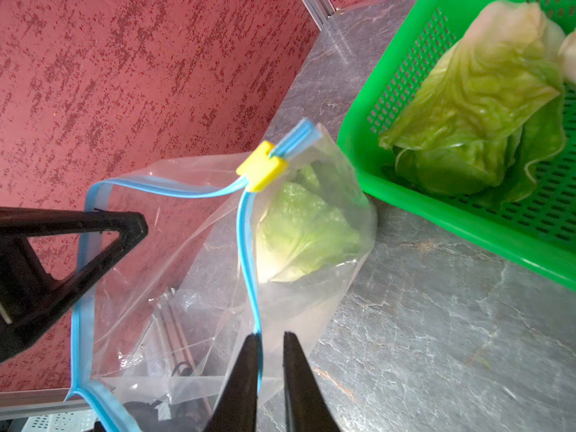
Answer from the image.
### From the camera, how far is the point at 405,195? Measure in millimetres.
203 millimetres

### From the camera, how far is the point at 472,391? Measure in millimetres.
218 millimetres

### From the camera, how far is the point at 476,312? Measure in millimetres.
233 millimetres

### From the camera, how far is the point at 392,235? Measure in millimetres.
300 millimetres

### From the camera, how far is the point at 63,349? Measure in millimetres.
491 millimetres

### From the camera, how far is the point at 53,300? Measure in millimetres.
117 millimetres

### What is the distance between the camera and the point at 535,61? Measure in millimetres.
186 millimetres

